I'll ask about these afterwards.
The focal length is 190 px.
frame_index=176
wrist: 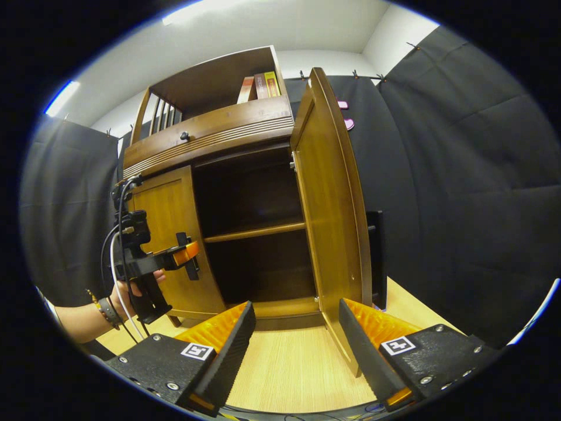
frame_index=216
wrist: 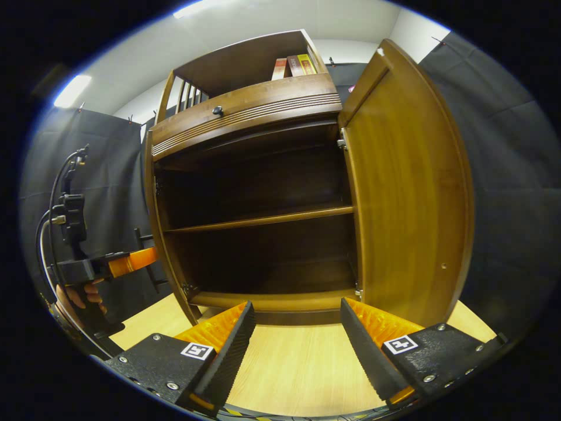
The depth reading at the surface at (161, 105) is 49.9 cm.
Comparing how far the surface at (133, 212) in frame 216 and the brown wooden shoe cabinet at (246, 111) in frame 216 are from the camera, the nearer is the brown wooden shoe cabinet at (246, 111) in frame 216.
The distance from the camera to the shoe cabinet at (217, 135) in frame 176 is 43.5 cm.
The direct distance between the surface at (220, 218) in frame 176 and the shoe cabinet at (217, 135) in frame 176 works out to 51.5 cm.
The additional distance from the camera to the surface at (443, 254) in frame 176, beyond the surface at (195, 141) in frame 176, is 23.6 cm.
